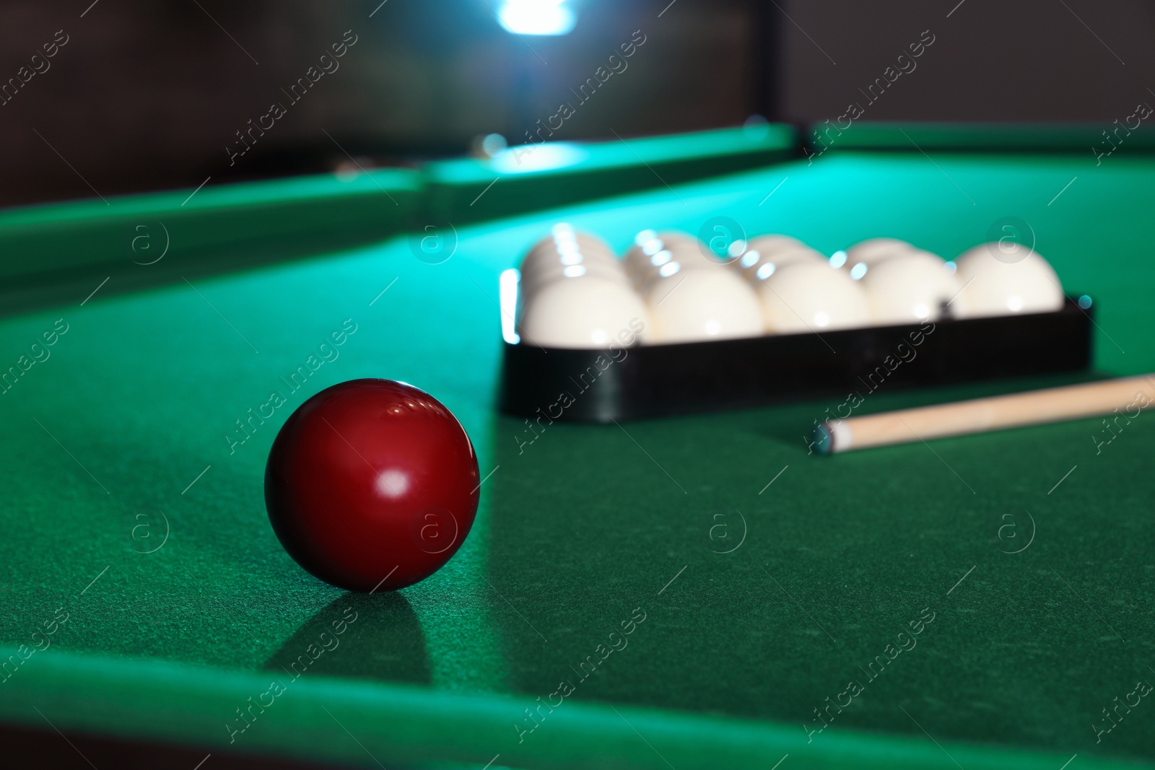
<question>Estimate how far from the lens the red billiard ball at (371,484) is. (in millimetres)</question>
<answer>approx. 592 millimetres</answer>
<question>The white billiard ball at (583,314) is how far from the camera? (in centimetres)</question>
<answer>approx. 81.0 centimetres</answer>
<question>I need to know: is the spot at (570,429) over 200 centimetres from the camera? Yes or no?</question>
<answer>no</answer>
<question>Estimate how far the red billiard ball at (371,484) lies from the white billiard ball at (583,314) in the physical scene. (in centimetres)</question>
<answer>approx. 24.1 centimetres</answer>
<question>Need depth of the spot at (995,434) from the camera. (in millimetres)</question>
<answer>approx. 790 millimetres</answer>
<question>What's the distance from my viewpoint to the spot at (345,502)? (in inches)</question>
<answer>approx. 23.3 inches</answer>
